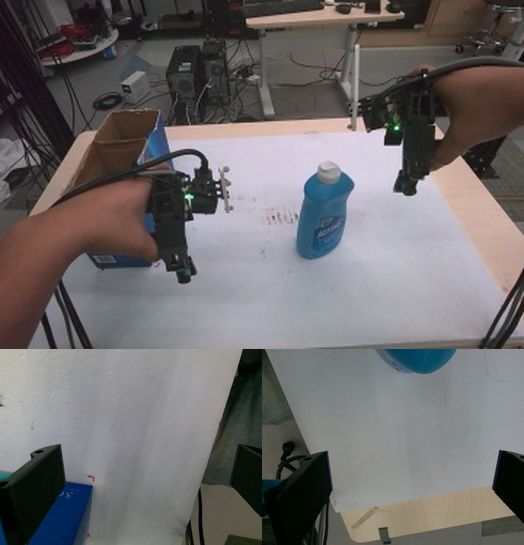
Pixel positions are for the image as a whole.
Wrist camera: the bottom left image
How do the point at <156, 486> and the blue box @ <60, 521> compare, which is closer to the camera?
The nearer one is the blue box @ <60, 521>.
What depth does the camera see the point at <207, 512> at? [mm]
Estimated at 1020mm.
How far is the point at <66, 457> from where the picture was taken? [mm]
Looks like 222mm.
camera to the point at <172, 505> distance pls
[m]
Estimated at 0.247m.
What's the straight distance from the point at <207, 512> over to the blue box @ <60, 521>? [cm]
104.0cm or so.
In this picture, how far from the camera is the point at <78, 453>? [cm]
Maybe 22.1cm.
